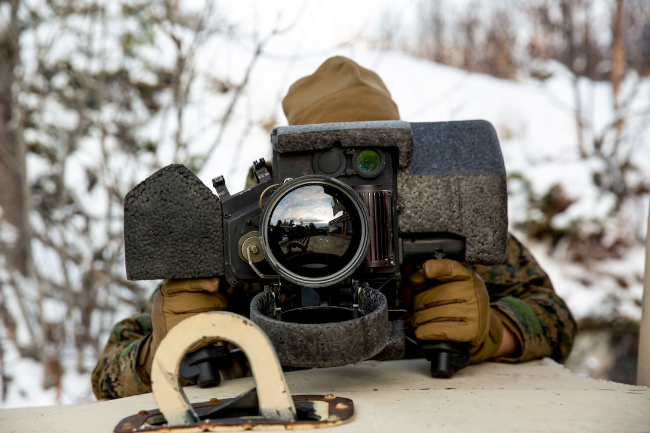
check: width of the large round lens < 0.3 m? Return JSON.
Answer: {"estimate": true}
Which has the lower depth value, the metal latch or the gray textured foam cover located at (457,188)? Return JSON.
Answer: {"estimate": "metal latch"}
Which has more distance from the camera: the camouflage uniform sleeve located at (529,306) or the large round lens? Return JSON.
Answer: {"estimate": "camouflage uniform sleeve"}
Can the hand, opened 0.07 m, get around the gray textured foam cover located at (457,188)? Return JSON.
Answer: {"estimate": false}
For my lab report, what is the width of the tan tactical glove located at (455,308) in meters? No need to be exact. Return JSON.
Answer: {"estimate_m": 0.1}
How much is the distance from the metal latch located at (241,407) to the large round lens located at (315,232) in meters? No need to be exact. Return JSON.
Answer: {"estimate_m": 0.2}
